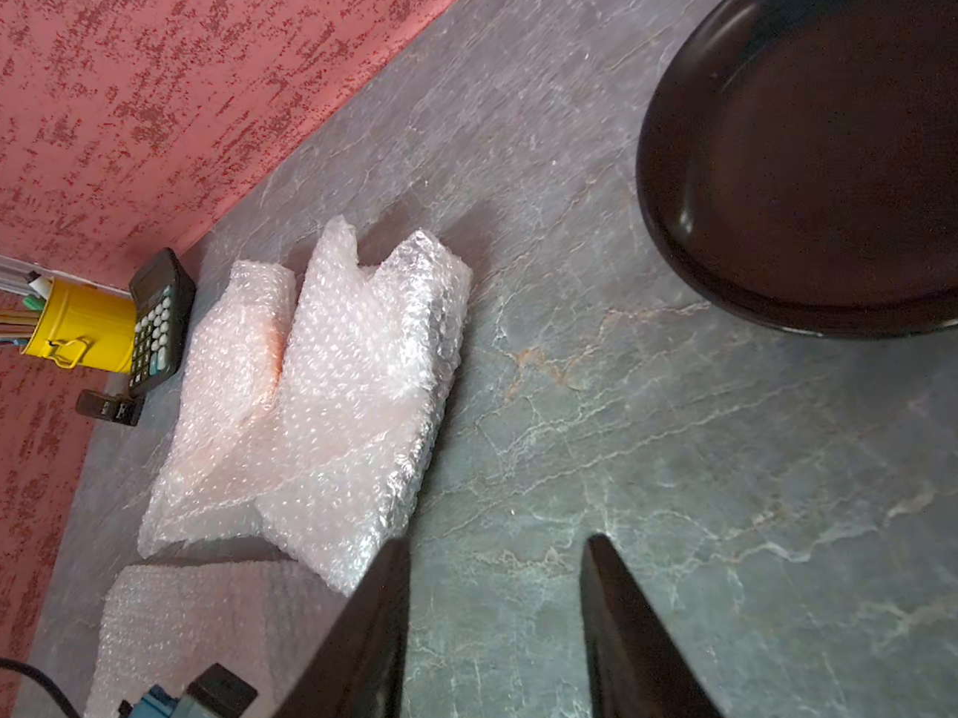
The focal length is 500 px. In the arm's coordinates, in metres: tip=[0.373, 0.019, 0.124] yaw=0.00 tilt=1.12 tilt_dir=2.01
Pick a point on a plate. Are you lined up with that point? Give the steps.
Plate: pixel (928, 117)
Where the gripper would land if it went straight down: (705, 572)
Error right in the image ≈ 0.100 m
Error up in the image ≈ 0.122 m
Image right, in the arm's axes = (cos(yaw), sin(yaw)) = (cos(0.00), sin(0.00)) = (1.000, 0.000)
Image up, in the arm's axes = (-sin(yaw), cos(yaw)) = (0.000, 1.000)
Move = error right × image right + error up × image up = 0.100 × (1.000, 0.000) + 0.122 × (0.000, 1.000) = (0.100, 0.122) m
Target = tip + move = (0.373, 0.019) + (0.100, 0.122) = (0.473, 0.141) m
Length of the move = √(0.100² + 0.122²) = 0.158 m
Lined up (within 0.02 m)? 0.158 ≥ 0.02, so no
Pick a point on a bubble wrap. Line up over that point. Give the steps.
Bubble wrap: pixel (240, 334)
Where the gripper would land if it went straight down: (705, 572)
Error right in the image ≈ -0.297 m
Error up in the image ≈ 0.146 m
Image right, in the arm's axes = (cos(yaw), sin(yaw)) = (cos(0.00), sin(0.00)) = (1.000, 0.000)
Image up, in the arm's axes = (-sin(yaw), cos(yaw)) = (0.000, 1.000)
Move = error right × image right + error up × image up = -0.297 × (1.000, 0.000) + 0.146 × (0.000, 1.000) = (-0.297, 0.146) m
Target = tip + move = (0.373, 0.019) + (-0.297, 0.146) = (0.076, 0.165) m
Length of the move = √((-0.297)² + 0.146²) = 0.331 m
Lined up before moving (within 0.02 m)? 0.331 ≥ 0.02, so no
